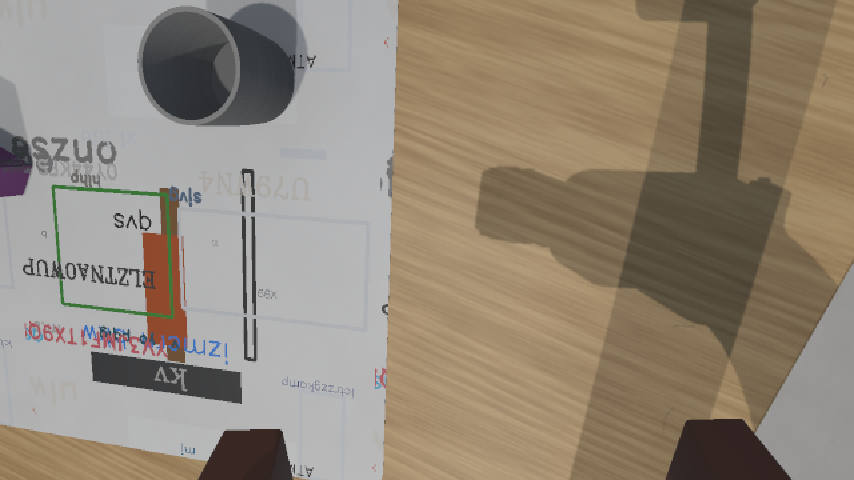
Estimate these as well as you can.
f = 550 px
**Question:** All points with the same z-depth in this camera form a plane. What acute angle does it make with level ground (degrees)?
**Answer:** Roughly 16°.

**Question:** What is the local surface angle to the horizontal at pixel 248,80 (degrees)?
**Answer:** Roughly 90°.

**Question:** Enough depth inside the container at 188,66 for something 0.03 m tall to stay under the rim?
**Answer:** Yes.

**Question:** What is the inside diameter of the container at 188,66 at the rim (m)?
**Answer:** Roughly 0.04 m.

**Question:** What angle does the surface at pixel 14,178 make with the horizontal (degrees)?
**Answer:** Roughly 90°.

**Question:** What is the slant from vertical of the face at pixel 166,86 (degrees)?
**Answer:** Roughly 0°.

